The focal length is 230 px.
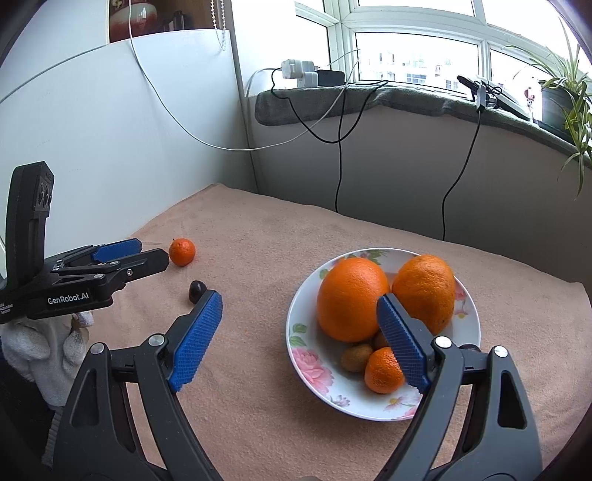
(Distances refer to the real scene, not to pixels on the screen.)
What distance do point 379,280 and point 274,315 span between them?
0.382 feet

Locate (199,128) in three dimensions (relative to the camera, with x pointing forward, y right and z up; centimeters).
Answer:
(43.8, -21.9, 23.5)

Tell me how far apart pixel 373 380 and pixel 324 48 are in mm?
1215

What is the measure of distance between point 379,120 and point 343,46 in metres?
0.882

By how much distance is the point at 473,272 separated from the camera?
0.750 feet

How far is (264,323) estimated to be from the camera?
0.725ft

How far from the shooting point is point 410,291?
0.155 metres

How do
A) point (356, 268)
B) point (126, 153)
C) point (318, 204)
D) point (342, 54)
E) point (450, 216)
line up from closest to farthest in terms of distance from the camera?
point (356, 268), point (126, 153), point (450, 216), point (318, 204), point (342, 54)

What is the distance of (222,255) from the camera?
0.315 meters

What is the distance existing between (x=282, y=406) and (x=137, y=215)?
42.0 cm

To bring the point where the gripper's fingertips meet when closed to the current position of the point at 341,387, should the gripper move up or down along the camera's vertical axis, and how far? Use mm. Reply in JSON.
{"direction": "down", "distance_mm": 80}

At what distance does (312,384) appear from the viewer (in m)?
0.139

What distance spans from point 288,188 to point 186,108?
32.2 cm

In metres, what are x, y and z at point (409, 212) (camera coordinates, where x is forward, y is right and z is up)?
(0.421, 0.228, 0.043)

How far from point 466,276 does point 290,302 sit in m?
0.222

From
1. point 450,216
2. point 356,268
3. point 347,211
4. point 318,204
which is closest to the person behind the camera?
point 356,268

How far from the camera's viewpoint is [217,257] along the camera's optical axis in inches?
12.33

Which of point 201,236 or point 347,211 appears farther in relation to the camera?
point 347,211

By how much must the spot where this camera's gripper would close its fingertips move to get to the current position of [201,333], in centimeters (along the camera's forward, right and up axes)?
(-4.4, -4.2, -0.6)

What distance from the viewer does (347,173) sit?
0.456 m

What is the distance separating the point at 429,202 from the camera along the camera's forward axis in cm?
38.5

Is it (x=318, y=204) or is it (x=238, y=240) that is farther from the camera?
(x=318, y=204)

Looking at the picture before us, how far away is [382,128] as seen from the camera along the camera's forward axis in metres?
0.367

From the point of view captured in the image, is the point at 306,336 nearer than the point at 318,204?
Yes

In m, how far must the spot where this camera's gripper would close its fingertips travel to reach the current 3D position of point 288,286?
0.130

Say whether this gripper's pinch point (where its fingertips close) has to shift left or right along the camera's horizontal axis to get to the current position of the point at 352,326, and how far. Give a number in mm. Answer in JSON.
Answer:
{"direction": "right", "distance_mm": 41}

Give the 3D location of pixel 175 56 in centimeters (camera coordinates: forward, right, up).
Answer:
(31.1, -25.1, 36.6)
